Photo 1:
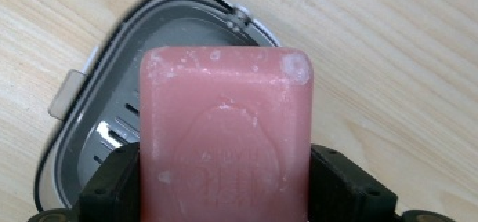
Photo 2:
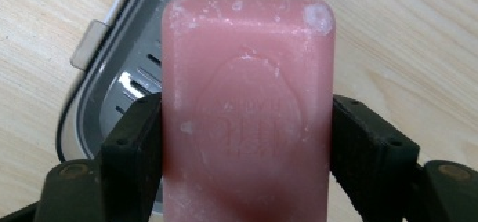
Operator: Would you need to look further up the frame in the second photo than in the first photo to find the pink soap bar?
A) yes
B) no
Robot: A)
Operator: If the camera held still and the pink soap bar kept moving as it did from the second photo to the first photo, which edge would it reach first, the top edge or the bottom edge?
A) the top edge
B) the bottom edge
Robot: B)
